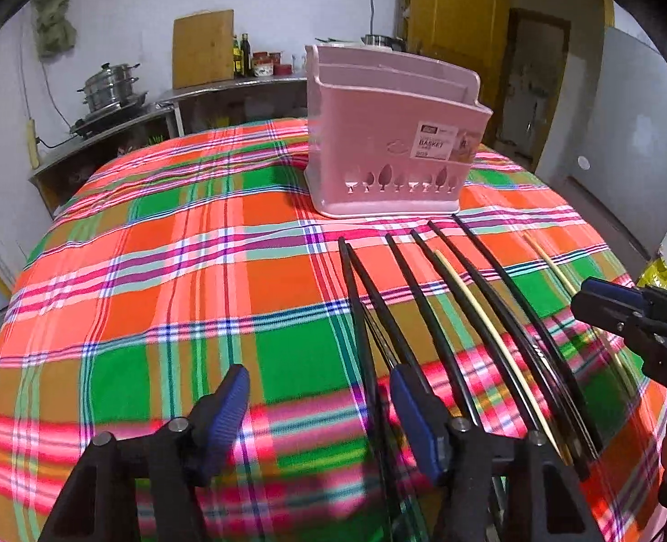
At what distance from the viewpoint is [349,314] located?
0.162 m

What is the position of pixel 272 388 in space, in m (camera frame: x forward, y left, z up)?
(0.127, 0.030, -0.058)

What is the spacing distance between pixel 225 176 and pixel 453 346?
10.37 inches

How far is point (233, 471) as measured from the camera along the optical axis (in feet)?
0.314

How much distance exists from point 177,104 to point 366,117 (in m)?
1.077

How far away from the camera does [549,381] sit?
130 millimetres

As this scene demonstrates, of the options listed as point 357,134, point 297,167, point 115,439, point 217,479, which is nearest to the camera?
point 115,439

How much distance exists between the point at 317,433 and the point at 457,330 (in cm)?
10.3

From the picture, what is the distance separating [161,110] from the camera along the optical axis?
31.64 inches

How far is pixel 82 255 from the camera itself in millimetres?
184

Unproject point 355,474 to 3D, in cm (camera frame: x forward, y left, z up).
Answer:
(10.0, -1.1, -9.0)

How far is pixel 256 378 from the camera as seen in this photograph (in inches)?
5.12

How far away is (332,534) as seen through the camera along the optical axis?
0.257 ft

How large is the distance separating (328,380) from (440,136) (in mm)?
197

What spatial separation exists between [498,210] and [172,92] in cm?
140.1

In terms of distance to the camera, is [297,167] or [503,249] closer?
[503,249]

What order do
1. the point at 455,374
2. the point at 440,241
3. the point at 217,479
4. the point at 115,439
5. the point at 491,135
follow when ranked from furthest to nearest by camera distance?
1. the point at 491,135
2. the point at 440,241
3. the point at 455,374
4. the point at 217,479
5. the point at 115,439

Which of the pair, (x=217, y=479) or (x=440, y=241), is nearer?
(x=217, y=479)

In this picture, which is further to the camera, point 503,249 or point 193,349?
point 503,249

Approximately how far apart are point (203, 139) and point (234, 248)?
333mm

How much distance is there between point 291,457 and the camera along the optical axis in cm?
10.4

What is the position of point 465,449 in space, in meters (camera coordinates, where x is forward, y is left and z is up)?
(0.060, -0.038, -0.049)

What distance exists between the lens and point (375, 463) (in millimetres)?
104
